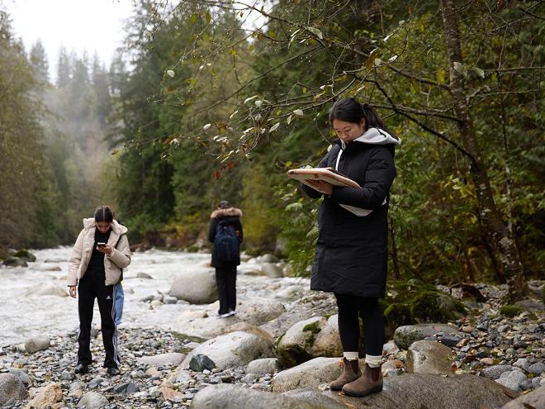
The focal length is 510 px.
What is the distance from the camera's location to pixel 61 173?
5215 centimetres

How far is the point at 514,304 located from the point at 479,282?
2.84 metres

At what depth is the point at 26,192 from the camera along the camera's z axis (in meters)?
21.0

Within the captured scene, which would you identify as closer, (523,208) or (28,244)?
(523,208)

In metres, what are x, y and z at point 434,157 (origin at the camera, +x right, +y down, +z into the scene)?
(2.78, -0.81, 8.85)

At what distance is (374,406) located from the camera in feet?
11.2

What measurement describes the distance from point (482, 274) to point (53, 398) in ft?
25.0

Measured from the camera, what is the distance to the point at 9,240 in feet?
78.8

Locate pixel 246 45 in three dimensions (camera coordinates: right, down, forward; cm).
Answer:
(-35, -215, 688)

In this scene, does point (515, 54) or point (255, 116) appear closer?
point (255, 116)

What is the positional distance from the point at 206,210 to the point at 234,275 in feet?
76.2

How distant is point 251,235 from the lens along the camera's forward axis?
23.2 meters

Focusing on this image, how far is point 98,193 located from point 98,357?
45.9 metres

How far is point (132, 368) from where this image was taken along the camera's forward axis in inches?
248

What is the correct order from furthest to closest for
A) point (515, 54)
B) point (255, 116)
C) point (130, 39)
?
point (515, 54)
point (130, 39)
point (255, 116)

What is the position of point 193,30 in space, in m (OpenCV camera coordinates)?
(-0.74, -1.62, 4.75)

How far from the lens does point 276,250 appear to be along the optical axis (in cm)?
2063

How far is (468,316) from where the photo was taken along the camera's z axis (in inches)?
248

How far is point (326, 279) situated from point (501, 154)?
5.80 metres

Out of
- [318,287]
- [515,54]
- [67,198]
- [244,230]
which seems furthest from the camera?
[67,198]

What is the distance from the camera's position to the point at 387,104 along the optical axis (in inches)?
220

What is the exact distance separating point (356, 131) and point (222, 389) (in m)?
1.95

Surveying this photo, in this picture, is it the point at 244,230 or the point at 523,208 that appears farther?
the point at 244,230
